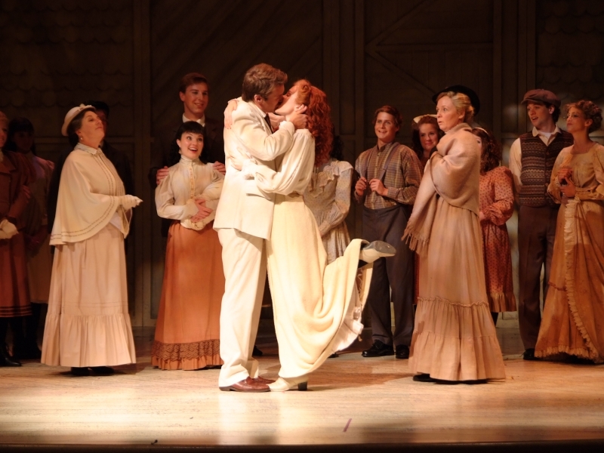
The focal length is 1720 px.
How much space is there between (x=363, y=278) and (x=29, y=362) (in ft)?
11.0

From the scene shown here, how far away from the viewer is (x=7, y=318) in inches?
462

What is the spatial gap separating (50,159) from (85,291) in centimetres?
587

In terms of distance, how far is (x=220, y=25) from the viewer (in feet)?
53.6

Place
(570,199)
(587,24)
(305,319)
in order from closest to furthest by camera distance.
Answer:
(305,319)
(570,199)
(587,24)

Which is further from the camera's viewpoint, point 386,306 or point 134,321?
point 134,321

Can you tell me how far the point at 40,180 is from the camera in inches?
537

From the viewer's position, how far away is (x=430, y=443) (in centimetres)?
636

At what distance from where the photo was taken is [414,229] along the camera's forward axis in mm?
10272

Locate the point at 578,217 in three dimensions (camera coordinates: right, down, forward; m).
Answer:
(1.88, -0.06, 11.70)

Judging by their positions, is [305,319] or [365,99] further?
[365,99]

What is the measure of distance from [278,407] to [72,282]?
8.91 feet

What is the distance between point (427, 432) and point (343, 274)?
227cm

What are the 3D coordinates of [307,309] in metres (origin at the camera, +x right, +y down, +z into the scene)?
(0.03, 0.45, 9.18)

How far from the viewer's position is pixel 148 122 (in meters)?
16.2

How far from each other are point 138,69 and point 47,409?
8173mm

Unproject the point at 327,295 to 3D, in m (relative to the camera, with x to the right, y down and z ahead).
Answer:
(0.14, 0.37, 9.28)

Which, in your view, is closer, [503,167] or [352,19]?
[503,167]

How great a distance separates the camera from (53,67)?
1645 cm

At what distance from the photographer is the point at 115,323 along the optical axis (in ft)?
35.5

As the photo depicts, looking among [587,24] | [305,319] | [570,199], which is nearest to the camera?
[305,319]

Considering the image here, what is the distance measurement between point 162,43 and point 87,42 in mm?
719

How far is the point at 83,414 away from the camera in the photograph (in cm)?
816
